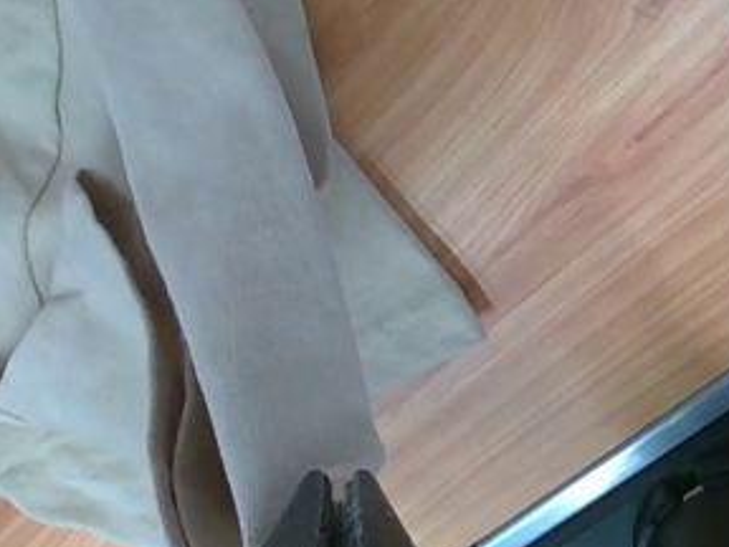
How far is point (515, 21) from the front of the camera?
25.9 centimetres

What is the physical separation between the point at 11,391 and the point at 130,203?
7.5cm

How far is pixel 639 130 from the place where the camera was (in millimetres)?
266

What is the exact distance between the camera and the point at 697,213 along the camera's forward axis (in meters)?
0.273

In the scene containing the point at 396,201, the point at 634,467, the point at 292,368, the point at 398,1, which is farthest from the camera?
the point at 634,467

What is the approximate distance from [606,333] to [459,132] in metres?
0.075

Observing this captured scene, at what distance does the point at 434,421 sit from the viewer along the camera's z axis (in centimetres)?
31.4

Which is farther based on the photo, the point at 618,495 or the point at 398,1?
the point at 618,495

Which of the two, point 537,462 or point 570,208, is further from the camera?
point 537,462

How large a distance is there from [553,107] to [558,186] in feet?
0.073

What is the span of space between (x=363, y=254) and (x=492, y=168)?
0.045 m

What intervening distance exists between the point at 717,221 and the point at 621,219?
26 millimetres

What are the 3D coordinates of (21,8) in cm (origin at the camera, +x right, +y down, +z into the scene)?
(-9.0, -6.9, 26.0)

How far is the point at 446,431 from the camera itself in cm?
31.5

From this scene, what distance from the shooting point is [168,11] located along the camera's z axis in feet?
0.747

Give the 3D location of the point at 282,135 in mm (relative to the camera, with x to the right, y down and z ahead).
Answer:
(-17, -29, 210)

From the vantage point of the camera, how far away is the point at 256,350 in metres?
0.188

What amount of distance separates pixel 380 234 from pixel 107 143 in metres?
0.081

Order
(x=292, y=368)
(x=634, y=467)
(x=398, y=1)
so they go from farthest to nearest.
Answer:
(x=634, y=467)
(x=398, y=1)
(x=292, y=368)

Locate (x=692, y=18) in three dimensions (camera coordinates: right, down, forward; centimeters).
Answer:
(8.2, -6.3, 25.2)

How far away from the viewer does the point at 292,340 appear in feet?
0.620

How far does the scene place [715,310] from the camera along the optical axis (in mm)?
284
